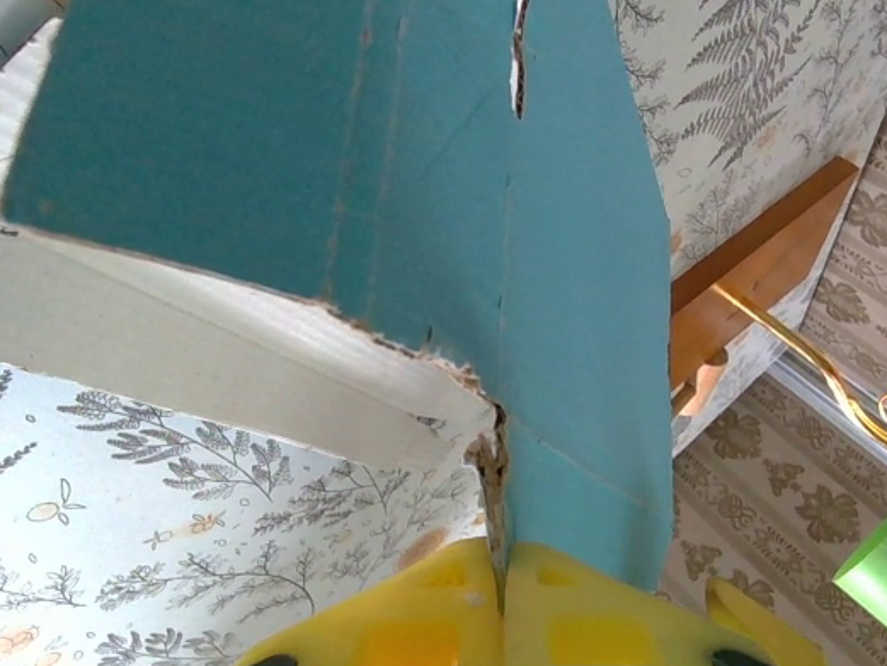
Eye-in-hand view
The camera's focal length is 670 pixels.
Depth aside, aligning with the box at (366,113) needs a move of 0.02 m left and 0.06 m up.
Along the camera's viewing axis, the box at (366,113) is 0.08 m out.
